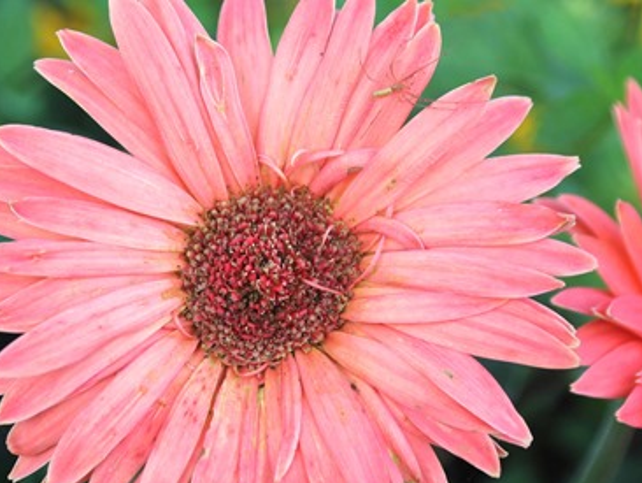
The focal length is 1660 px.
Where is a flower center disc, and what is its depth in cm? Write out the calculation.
Location: (267, 276)
Edge pixels: (206, 352), (328, 202)
Apparent span = sqrt((328 - 206)**2 + (352 - 202)**2) = 193 px
Physical span ~ 2.8 cm
Depth = focal length * physical span / apparent span = 1660 * 2.8 / 193 = 24.1 cm
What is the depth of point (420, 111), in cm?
23.1
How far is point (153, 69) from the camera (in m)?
0.226
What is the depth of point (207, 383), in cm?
23.5
